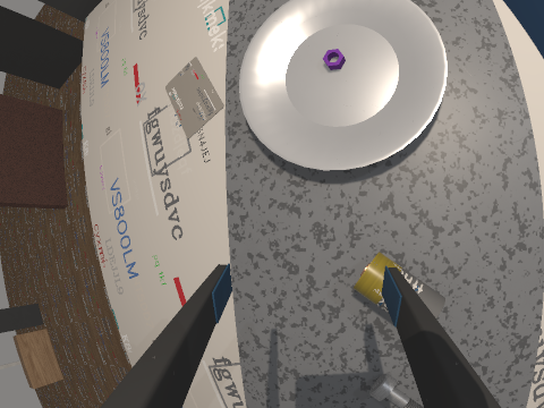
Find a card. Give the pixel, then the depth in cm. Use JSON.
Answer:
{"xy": [193, 98], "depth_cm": 31.3}

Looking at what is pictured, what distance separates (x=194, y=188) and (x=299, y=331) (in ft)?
0.565

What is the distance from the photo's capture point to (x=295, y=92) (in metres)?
0.256

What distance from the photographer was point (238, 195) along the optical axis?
0.920 ft

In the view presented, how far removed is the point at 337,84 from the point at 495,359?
0.872ft

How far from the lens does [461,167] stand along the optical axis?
19.8cm

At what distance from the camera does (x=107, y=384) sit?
1736mm

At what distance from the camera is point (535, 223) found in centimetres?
16.9

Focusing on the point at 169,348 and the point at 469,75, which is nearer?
the point at 169,348

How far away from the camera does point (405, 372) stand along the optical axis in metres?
0.208

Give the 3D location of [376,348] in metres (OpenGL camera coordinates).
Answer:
(0.083, -0.118, -0.220)

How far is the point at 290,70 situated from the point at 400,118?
110 mm

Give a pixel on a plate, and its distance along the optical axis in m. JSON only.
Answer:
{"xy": [348, 98], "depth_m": 0.235}

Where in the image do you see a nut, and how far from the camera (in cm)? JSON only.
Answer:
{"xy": [337, 62], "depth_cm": 23.1}

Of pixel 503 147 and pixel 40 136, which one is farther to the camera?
pixel 40 136

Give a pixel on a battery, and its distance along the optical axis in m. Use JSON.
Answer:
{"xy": [374, 283], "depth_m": 0.193}

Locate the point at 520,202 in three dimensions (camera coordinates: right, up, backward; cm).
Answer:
(18.6, 0.1, -17.6)

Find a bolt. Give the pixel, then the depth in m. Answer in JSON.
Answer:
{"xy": [389, 391], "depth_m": 0.193}

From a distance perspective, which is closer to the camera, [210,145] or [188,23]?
[210,145]

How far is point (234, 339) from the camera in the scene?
0.280 metres

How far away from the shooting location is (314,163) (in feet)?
0.750

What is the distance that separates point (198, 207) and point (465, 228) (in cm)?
24.2
